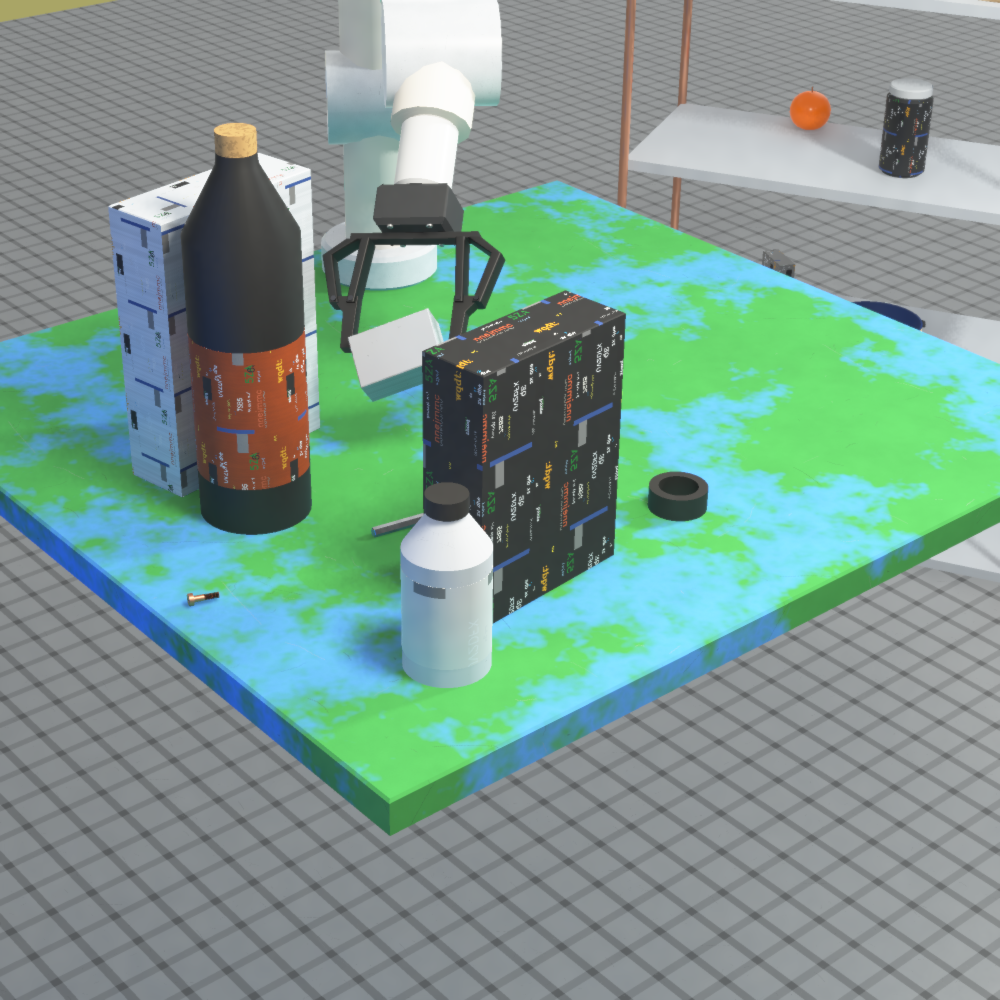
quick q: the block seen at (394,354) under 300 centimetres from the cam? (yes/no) Yes
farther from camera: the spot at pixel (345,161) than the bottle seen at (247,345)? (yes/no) Yes
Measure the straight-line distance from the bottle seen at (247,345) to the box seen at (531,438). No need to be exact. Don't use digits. Twenty-three centimetres
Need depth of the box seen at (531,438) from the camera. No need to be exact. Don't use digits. One hundred thirty-four centimetres
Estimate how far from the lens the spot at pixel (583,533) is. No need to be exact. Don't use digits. One hundred forty-three centimetres
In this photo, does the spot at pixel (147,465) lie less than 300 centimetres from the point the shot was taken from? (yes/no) Yes
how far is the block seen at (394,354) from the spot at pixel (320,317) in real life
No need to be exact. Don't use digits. Thirty-three centimetres
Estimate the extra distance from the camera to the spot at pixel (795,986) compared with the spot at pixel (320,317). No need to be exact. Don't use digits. Fifty-four centimetres
